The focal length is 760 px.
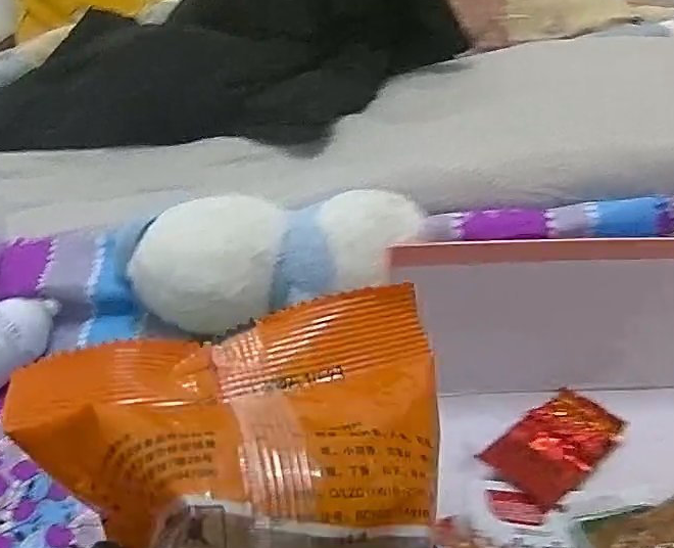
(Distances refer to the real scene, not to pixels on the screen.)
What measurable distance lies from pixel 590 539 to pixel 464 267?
18.1 centimetres

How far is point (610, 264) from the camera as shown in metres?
0.46

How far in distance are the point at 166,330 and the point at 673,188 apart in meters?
0.49

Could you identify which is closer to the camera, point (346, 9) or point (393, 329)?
point (393, 329)

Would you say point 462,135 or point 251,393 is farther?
point 462,135

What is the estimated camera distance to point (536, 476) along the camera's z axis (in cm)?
42.5

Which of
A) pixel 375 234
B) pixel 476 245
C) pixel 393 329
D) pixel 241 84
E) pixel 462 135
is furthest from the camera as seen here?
pixel 241 84

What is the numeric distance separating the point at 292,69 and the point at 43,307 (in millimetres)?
454

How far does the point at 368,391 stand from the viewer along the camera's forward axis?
0.14 meters

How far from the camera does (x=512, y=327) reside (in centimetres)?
48.3

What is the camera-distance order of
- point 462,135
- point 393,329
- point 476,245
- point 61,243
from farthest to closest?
1. point 462,135
2. point 61,243
3. point 476,245
4. point 393,329

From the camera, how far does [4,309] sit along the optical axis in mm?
584

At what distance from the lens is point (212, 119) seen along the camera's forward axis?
2.787ft

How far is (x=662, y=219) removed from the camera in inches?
24.48

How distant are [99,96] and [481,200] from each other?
1.515 ft

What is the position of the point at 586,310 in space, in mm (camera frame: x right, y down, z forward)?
(162, 20, 473)

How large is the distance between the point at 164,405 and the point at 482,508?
306mm

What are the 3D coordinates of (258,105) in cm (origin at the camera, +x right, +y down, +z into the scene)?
(-8.6, -19.3, 84.8)

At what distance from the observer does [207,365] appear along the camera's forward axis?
0.14m

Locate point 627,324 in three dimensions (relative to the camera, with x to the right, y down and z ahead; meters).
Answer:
(0.193, 0.029, 0.476)

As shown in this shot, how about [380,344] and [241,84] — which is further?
[241,84]

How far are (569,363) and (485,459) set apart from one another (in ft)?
0.34

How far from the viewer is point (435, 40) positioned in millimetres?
976
